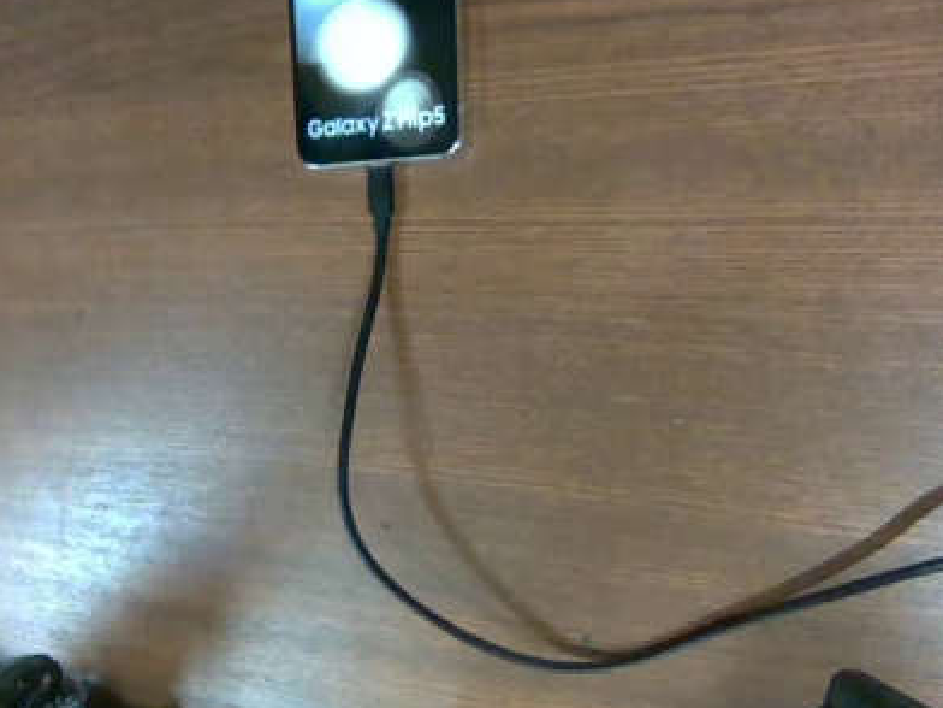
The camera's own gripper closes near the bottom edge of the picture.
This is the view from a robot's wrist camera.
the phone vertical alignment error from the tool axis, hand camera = up: 8.1 cm
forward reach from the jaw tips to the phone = 25.8 cm
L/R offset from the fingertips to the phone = left: 3.1 cm
